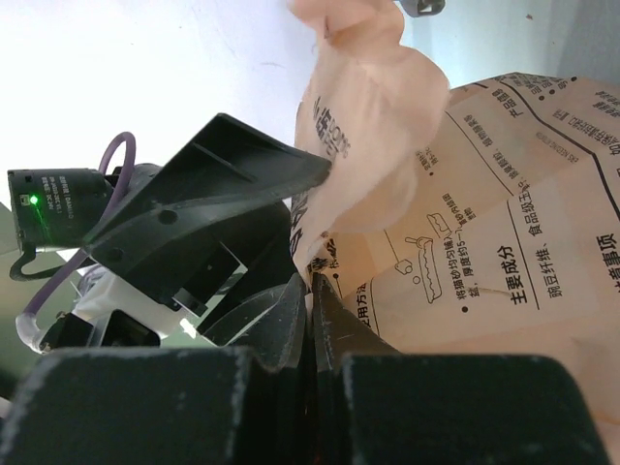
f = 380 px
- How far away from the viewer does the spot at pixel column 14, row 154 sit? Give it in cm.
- 79.4 centimetres.
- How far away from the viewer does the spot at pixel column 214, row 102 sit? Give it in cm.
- 78.6 centimetres.
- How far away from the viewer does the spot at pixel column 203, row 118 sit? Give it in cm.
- 81.0 centimetres.
